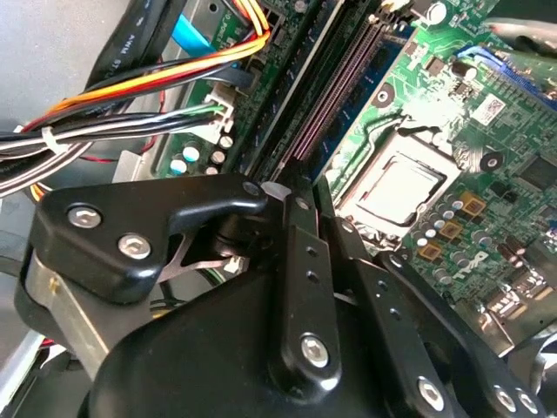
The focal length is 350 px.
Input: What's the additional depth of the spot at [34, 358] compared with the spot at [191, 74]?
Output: about 0.053 meters
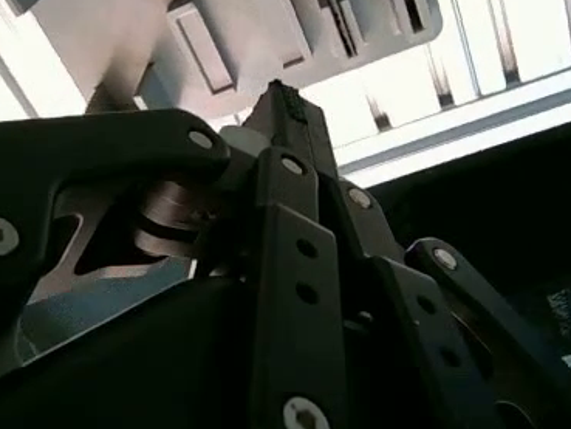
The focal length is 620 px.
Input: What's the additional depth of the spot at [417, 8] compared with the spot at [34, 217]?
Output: about 0.229 meters
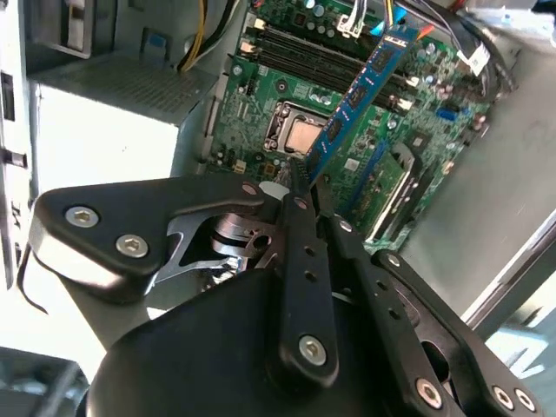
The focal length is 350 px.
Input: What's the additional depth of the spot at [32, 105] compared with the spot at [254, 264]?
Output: about 0.067 meters
